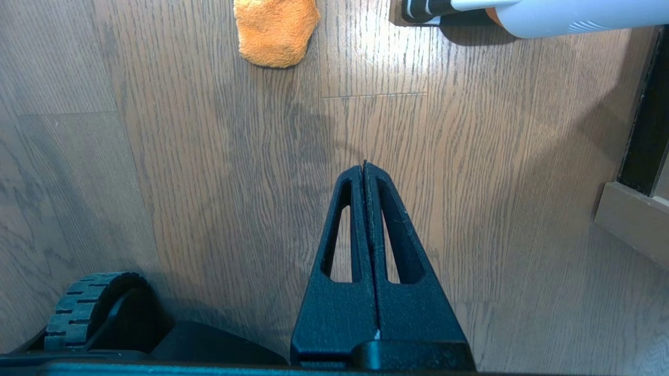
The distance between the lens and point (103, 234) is 478 millimeters.
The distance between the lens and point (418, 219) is 436 millimeters.
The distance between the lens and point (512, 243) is 437 millimeters.
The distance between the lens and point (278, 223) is 451 millimeters.
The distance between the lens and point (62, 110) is 425 millimeters.
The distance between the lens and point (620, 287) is 443 millimeters.
